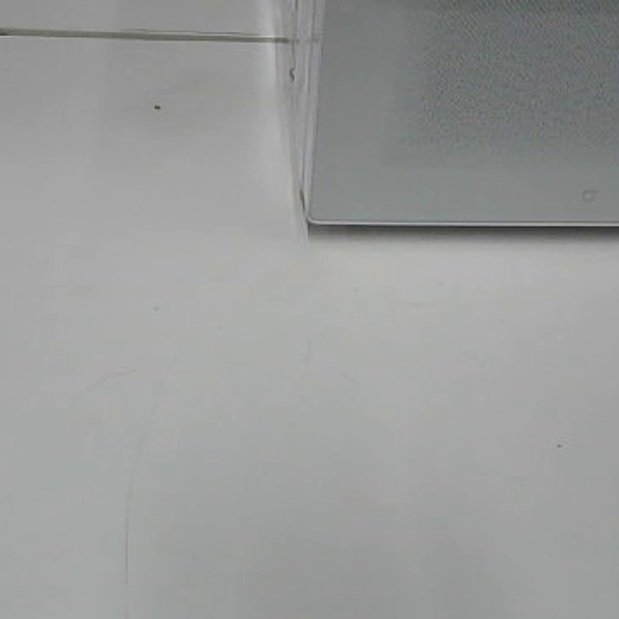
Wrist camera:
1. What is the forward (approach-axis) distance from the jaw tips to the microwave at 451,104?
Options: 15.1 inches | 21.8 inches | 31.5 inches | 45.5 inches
15.1 inches
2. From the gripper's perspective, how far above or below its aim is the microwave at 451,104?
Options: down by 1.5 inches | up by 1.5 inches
up by 1.5 inches
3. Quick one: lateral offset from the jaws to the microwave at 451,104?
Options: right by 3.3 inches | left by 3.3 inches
right by 3.3 inches
